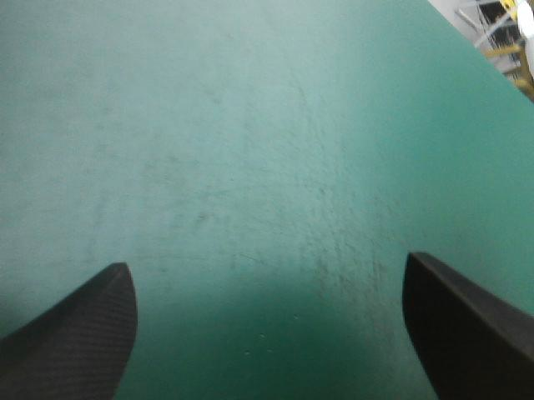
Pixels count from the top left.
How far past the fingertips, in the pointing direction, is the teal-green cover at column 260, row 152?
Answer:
17.2 centimetres
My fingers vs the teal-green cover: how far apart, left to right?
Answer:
0.2 centimetres to the left
